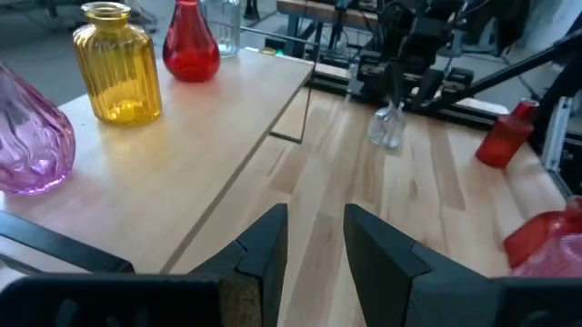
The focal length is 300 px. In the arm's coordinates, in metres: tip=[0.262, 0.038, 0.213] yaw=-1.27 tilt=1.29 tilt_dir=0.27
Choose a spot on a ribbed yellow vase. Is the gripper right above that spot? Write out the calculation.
Ribbed yellow vase: pixel (114, 44)
Where the gripper would land: (295, 322)
Error right in the image ≈ -0.152 m
Error up in the image ≈ 0.163 m
Image right, in the arm's axes = (cos(yaw), sin(yaw)) = (cos(-1.27), sin(-1.27)) = (0.296, -0.955)
Image up, in the arm's axes = (-sin(yaw), cos(yaw)) = (0.955, 0.296)
Move = error right · image right + error up · image up = -0.152 · (0.296, -0.955) + 0.163 · (0.955, 0.296) = (0.111, 0.193) m
Target = tip + move = (0.262, 0.038) + (0.111, 0.193) = (0.373, 0.231) m
Distance to move = √(0.111² + 0.193²) = 0.223 m
Lined up (within 0.02 m)? 0.223 ≥ 0.02, so no
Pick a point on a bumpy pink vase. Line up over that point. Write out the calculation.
Bumpy pink vase: pixel (37, 135)
Where the gripper would land: (295, 322)
Error right in the image ≈ -0.166 m
Error up in the image ≈ 0.081 m
Image right, in the arm's axes = (cos(yaw), sin(yaw)) = (cos(-1.27), sin(-1.27)) = (0.296, -0.955)
Image up, in the arm's axes = (-sin(yaw), cos(yaw)) = (0.955, 0.296)
Move = error right · image right + error up · image up = -0.166 · (0.296, -0.955) + 0.081 · (0.955, 0.296) = (0.028, 0.183) m
Target = tip + move = (0.262, 0.038) + (0.028, 0.183) = (0.290, 0.221) m
Distance to move = √(0.028² + 0.183²) = 0.185 m
Lined up before the move (within 0.02 m)? 0.185 ≥ 0.02, so no
